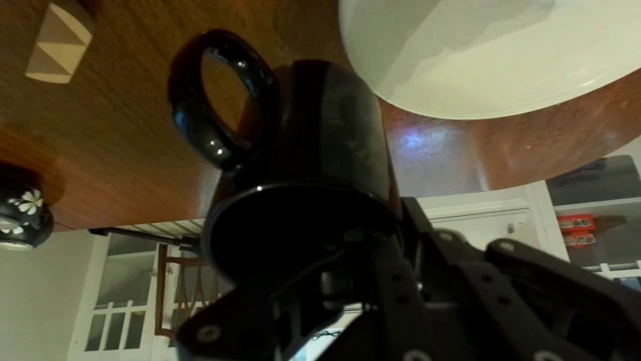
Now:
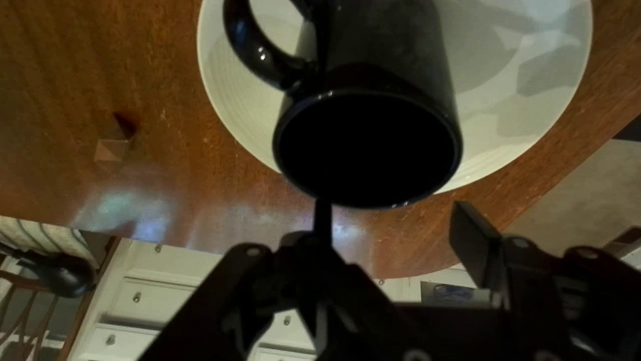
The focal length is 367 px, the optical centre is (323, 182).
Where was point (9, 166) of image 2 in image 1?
[174, 181]
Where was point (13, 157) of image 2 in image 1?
[176, 173]
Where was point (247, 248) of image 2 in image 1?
on the gripper
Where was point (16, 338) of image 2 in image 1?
[200, 304]
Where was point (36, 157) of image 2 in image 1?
[193, 168]
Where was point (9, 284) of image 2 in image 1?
[178, 265]
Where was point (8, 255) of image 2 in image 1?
[169, 244]
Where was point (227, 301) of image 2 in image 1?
on the gripper
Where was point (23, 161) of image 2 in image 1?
[184, 174]
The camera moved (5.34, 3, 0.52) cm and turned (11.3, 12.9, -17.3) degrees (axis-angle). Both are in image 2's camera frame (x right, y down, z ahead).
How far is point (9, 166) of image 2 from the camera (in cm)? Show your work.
In image 1: (174, 181)
Lens distortion: small
With the camera's turn undone = (174, 181) rotated by (-11.3, -12.9, 17.3) degrees = (62, 193)
Shift in x = 62 - 9 = 53 px
Pixels from centre = 62 - 323 = -261 px
Depth = (focal length * move right - pixels from centre * move ahead) / shift = (367 * 5.34 - (-261) * 0.52) / 53 = (1959.78 - (-135.72)) / 53 = 2095.5 / 53 = 39.5 cm
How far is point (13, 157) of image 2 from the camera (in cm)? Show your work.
In image 1: (176, 173)
Lens distortion: small
With the camera's turn undone = (176, 173) rotated by (-11.3, -12.9, 17.3) degrees = (69, 186)
Shift in x = 69 - 13 = 56 px
Pixels from centre = 69 - 323 = -254 px
Depth = (focal length * move right - pixels from centre * move ahead) / shift = (367 * 5.34 - (-254) * 0.52) / 56 = (1959.78 - (-132.08)) / 56 = 2091.86 / 56 = 37.4 cm
